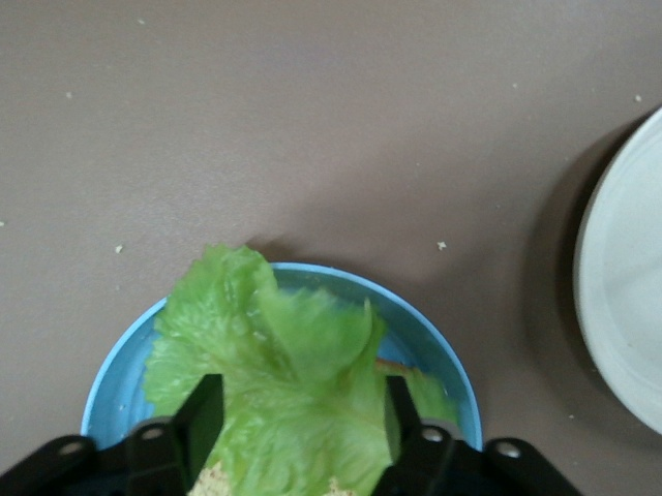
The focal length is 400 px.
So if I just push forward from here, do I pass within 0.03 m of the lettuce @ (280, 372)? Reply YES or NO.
YES
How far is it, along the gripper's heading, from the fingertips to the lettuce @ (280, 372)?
1.0 cm
